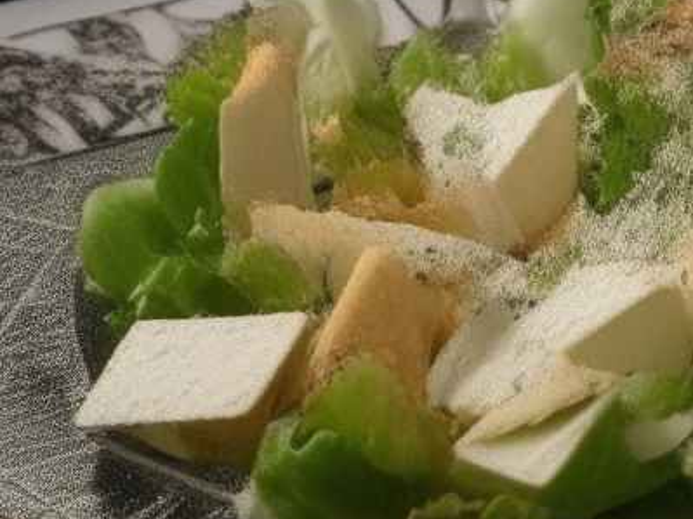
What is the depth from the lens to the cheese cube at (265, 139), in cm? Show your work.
Edges: (268, 42), (241, 235)
True span across the line of sight ≈ 3.7 cm
Apparent span = √((268 − 241)² + (235 − 42)²) = 195 px
Focal length ≈ 4310 px
Distance from the camera = focal length × true span / apparent span = 4310 × 3.7 / 195 = 81.8 cm
